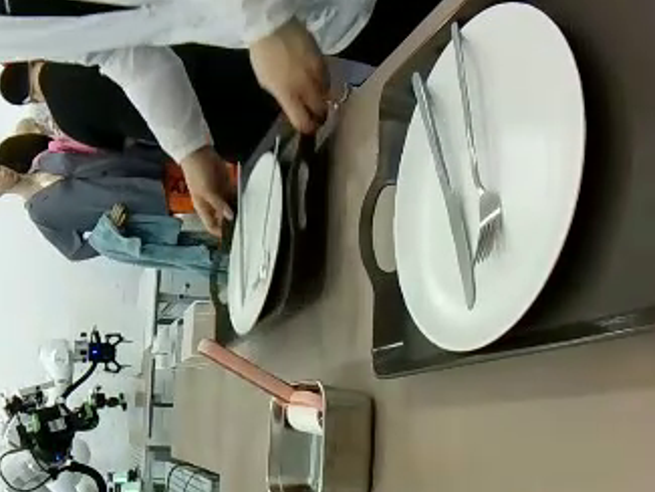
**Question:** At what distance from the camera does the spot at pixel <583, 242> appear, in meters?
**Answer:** About 0.433 meters.

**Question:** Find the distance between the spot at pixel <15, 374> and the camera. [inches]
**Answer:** The depth is 171.8 inches.

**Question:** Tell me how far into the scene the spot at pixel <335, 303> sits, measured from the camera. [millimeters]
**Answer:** Roughly 836 millimeters from the viewpoint.

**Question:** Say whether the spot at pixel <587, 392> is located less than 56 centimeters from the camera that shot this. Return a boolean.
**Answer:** true

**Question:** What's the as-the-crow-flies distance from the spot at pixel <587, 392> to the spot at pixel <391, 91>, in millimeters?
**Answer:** About 371 millimeters apart.

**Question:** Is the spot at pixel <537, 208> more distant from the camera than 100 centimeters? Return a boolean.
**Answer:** false

